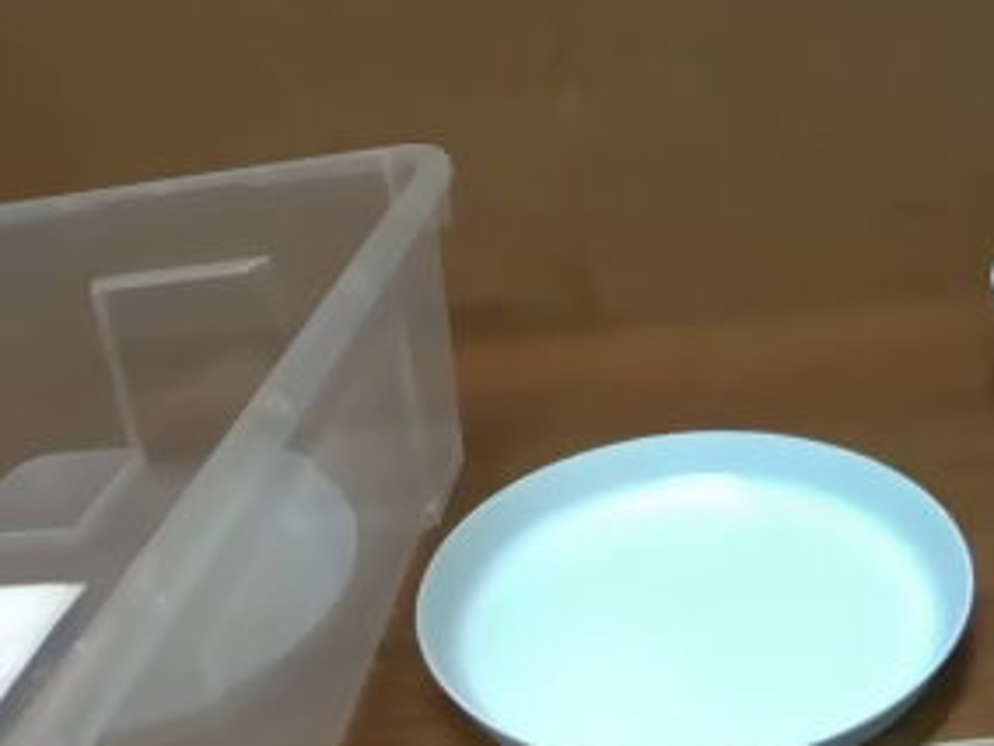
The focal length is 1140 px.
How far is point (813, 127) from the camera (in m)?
0.555
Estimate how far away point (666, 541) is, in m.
0.441
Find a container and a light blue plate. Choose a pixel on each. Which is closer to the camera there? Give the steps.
Container: pixel (75, 436), depth ≈ 58.2 cm
Light blue plate: pixel (691, 611), depth ≈ 40.2 cm
Depths: 40.2 < 58.2
Closer: light blue plate
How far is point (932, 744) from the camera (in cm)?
33.1
